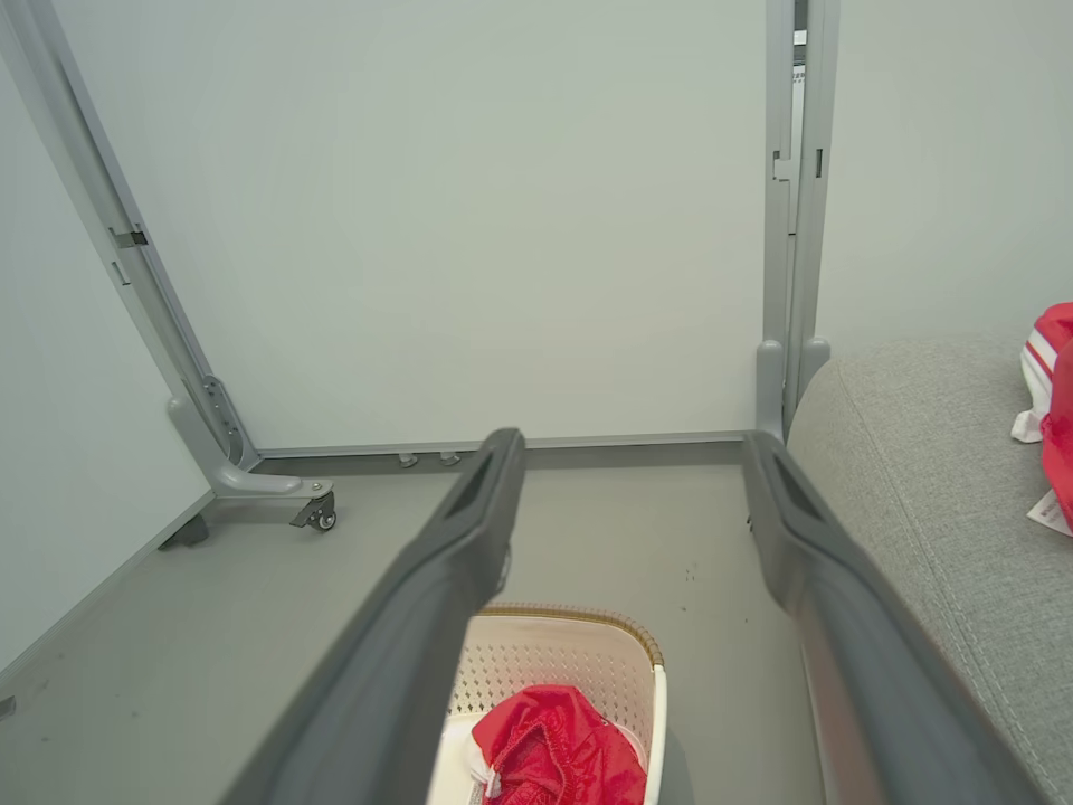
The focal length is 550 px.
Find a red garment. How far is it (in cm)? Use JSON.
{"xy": [561, 756], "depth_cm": 49.6}
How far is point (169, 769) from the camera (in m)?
0.587
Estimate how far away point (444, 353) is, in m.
0.898
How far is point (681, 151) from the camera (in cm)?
72.2
